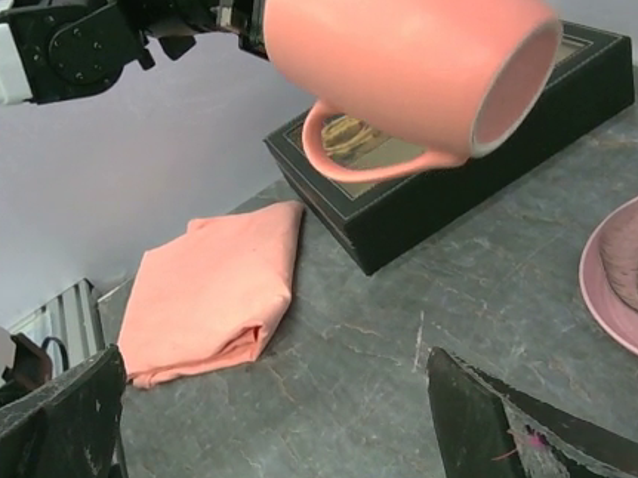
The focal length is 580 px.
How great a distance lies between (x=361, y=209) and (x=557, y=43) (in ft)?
1.143

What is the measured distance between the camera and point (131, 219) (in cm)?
83.9

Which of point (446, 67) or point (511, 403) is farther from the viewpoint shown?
point (446, 67)

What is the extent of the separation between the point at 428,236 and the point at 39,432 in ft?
1.822

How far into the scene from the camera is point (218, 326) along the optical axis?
62.0 centimetres

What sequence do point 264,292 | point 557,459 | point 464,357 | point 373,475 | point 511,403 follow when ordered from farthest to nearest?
point 264,292, point 464,357, point 373,475, point 511,403, point 557,459

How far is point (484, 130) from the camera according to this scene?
0.751ft

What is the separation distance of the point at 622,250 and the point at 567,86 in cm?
19.2

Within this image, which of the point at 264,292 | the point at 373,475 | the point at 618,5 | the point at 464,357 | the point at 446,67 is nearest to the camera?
the point at 446,67

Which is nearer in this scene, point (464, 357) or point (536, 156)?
point (464, 357)

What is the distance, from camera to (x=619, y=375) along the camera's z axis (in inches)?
17.19

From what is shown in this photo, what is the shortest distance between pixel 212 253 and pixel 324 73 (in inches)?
20.17

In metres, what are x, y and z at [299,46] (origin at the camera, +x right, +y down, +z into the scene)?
(-0.008, -0.078, 0.244)

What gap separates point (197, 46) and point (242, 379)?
443 millimetres

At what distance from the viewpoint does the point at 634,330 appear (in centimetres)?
44.6

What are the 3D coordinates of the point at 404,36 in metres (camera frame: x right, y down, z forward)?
(0.030, -0.072, 0.215)

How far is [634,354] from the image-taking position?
0.418m

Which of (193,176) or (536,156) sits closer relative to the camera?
(536,156)

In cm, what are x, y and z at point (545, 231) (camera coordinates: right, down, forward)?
(21.4, -0.6, 56.4)

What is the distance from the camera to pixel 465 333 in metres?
0.516

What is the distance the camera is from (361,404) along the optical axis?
505 millimetres

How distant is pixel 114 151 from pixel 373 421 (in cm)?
52.0

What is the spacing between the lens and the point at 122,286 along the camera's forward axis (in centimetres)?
80.0
